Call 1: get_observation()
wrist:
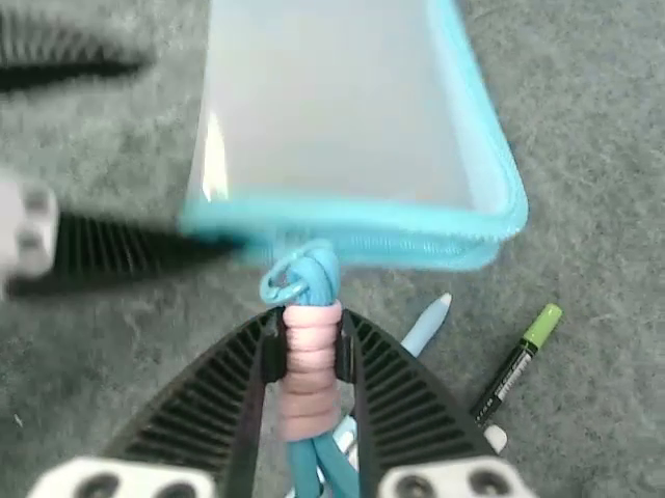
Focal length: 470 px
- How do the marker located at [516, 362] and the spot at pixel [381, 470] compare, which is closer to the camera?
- The spot at pixel [381, 470], it seems.
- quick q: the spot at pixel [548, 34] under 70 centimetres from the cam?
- Yes.
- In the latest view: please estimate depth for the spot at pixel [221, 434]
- About 8.7 centimetres from the camera.
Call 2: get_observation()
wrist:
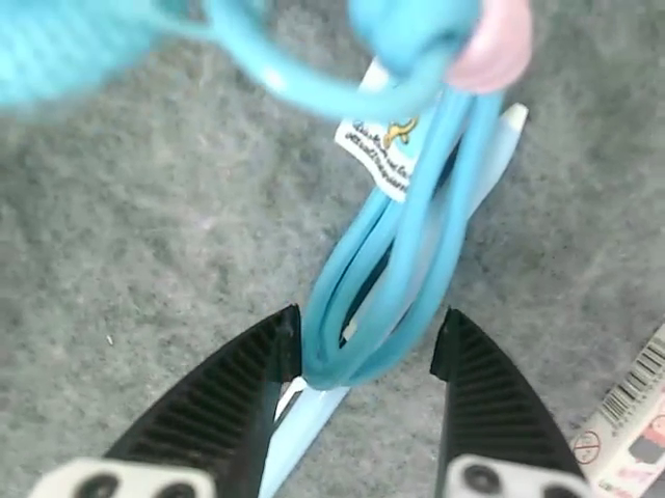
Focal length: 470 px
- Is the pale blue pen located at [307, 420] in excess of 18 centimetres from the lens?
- No.
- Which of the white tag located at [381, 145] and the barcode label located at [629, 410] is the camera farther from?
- The barcode label is the farther one.
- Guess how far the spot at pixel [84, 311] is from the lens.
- It's 13.3 centimetres away.
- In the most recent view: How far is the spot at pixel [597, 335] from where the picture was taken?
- Roughly 13.7 centimetres from the viewpoint.
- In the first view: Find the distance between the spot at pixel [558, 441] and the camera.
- Looks like 25.1 centimetres.
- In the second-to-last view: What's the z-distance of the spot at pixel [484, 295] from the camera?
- That's 26.1 centimetres.
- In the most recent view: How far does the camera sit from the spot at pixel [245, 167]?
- Roughly 12.2 centimetres.
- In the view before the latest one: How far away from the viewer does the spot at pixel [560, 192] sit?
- 27.6 centimetres.
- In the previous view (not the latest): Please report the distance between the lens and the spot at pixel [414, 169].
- Roughly 25.3 centimetres.
